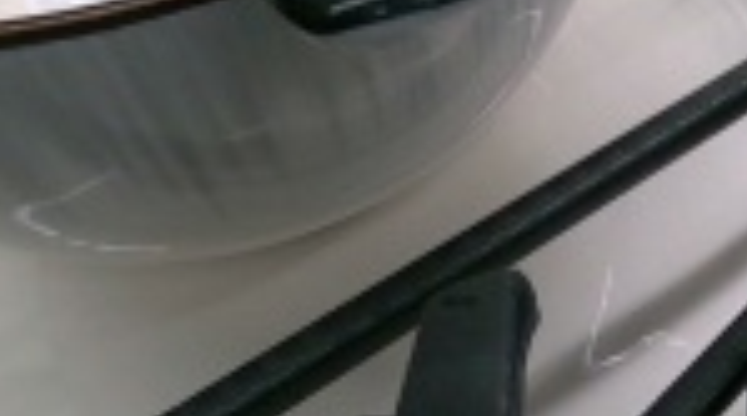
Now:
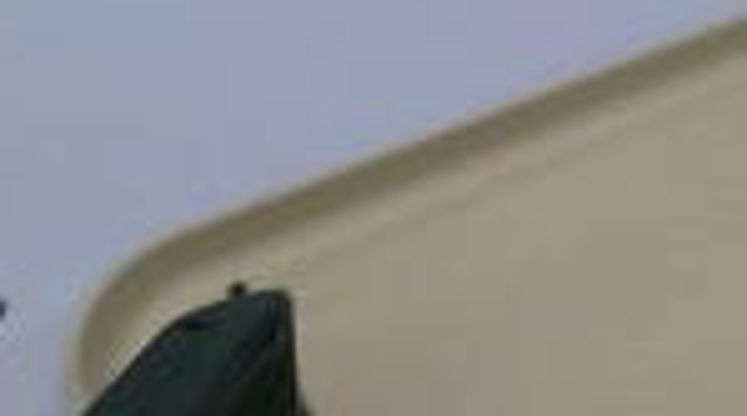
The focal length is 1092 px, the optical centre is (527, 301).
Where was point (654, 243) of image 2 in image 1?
out of view
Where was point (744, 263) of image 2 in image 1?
out of view
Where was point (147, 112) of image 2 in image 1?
out of view
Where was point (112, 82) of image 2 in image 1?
out of view
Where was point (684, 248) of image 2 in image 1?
out of view
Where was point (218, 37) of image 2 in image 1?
out of view
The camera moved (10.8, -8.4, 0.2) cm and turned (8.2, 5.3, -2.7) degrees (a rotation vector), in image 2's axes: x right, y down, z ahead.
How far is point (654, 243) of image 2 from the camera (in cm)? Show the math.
Match in image 1: out of view, so can't triangulate
Estimated depth ≈ 26.0 cm
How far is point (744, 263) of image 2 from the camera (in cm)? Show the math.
Match in image 1: out of view, so can't triangulate
Estimated depth ≈ 25.6 cm
